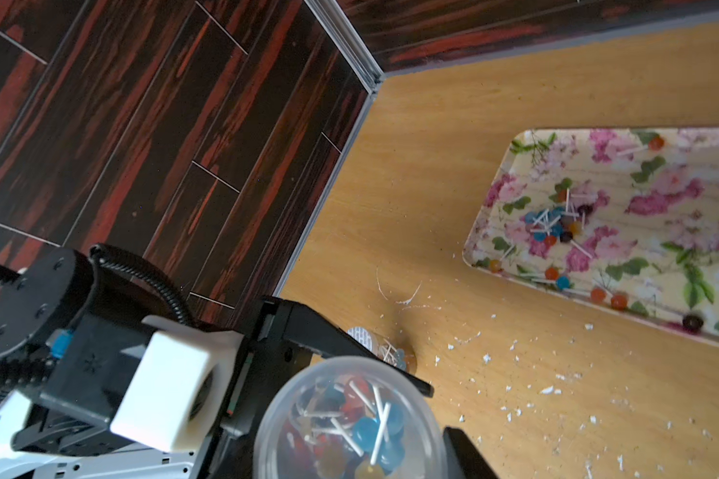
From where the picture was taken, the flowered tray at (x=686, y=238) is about 33.8 cm away.
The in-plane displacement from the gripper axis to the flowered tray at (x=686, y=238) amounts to 35.6 cm to the right and 4.0 cm down.
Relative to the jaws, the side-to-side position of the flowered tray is 35.6 cm to the right.
